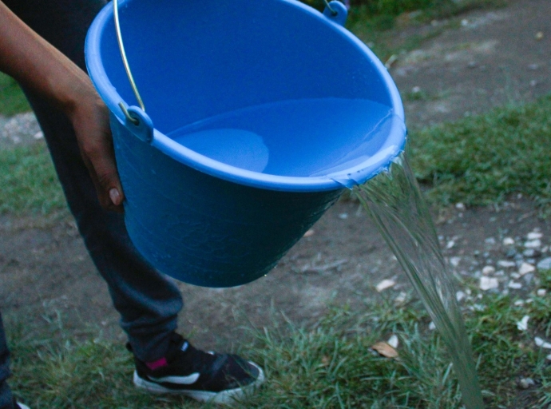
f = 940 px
The true width of the black sneaker near <199, 374> is 0.10 meters.
